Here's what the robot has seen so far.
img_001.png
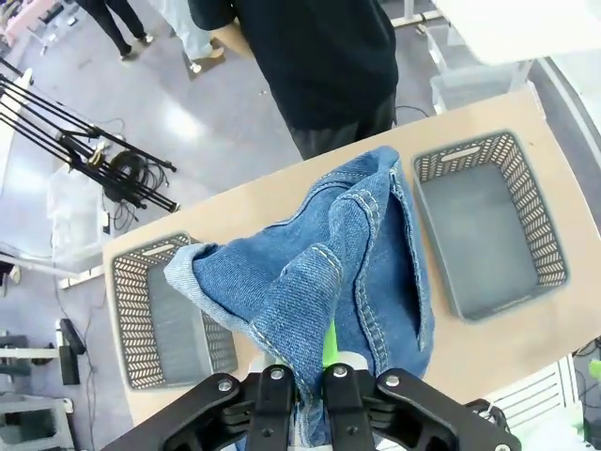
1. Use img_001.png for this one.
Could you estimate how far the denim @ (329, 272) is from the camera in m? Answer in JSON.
{"result_m": 0.12}
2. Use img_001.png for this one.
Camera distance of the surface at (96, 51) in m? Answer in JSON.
{"result_m": 2.66}
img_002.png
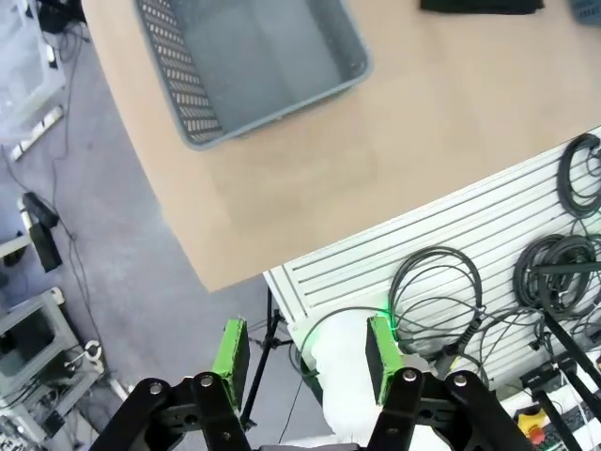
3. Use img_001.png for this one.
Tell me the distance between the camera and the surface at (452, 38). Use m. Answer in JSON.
{"result_m": 1.63}
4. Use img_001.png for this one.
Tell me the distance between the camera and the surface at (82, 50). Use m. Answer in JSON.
{"result_m": 2.77}
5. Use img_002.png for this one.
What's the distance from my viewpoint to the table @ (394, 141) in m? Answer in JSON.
{"result_m": 0.45}
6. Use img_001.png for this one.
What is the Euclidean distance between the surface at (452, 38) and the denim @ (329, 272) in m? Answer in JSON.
{"result_m": 2.08}
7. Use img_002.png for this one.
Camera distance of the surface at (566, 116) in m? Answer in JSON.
{"result_m": 0.41}
